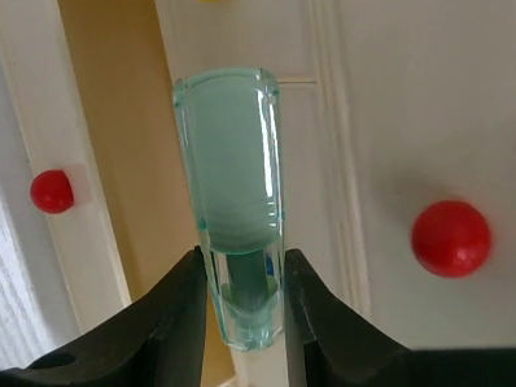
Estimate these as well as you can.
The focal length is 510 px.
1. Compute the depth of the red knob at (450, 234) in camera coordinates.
roughly 123 mm
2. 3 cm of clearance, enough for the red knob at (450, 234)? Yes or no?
yes
